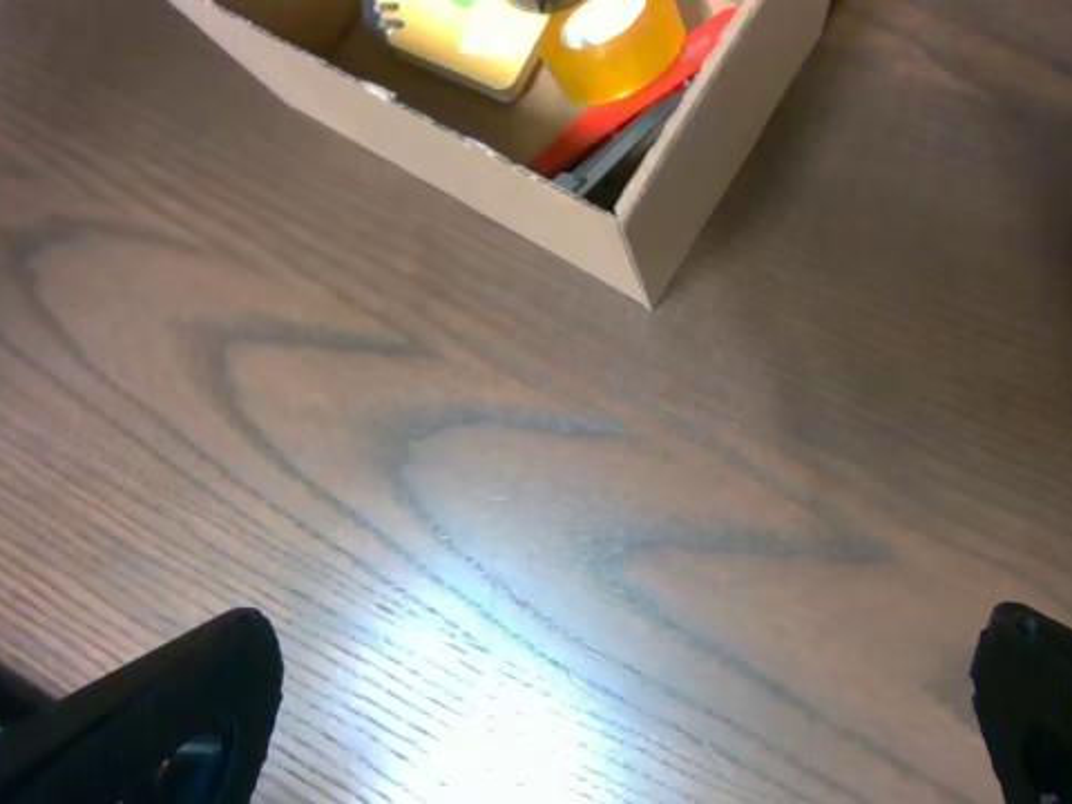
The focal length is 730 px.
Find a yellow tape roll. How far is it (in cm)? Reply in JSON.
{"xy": [615, 36], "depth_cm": 25.7}
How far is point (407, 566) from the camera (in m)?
0.29
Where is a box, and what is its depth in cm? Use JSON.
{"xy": [338, 79], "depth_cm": 21.2}
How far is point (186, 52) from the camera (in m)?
0.33
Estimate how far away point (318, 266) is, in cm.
31.0
